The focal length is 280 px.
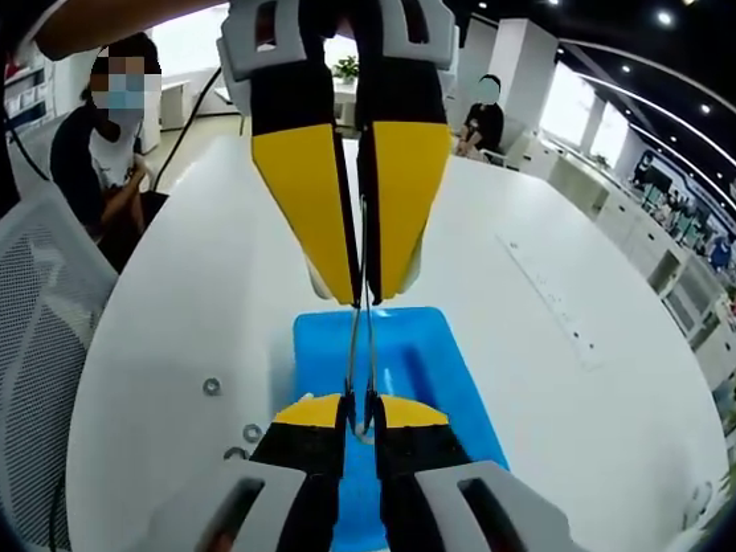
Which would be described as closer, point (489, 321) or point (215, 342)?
point (215, 342)

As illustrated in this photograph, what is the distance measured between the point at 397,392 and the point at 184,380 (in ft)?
0.598

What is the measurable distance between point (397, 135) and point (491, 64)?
15.379 feet

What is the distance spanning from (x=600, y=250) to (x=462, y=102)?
243.6cm

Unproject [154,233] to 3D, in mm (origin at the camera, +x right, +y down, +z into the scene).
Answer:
(-301, -58, 308)

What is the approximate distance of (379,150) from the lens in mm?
64

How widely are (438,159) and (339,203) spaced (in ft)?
0.091

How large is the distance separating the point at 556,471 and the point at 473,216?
1.471 feet

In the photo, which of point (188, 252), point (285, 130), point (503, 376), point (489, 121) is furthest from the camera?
point (489, 121)

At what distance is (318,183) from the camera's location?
6.4 cm

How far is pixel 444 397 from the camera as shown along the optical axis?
206 mm

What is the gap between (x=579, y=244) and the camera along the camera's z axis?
1.798 ft

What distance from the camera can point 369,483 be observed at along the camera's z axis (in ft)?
0.524

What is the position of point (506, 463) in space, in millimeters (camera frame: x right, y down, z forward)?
(90, 123, 136)

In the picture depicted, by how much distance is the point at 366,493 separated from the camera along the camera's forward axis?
0.154m

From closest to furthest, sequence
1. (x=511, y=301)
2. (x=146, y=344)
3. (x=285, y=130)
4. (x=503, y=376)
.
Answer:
1. (x=285, y=130)
2. (x=146, y=344)
3. (x=503, y=376)
4. (x=511, y=301)

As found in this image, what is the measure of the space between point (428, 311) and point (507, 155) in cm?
236.9

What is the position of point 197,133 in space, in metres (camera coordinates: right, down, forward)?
(-2.224, -1.865, 2.827)

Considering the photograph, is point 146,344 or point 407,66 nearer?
point 407,66

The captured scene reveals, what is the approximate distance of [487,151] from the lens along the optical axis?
6.180 feet

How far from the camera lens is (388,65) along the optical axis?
6.2 centimetres

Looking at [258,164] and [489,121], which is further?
[489,121]

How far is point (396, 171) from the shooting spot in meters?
0.066
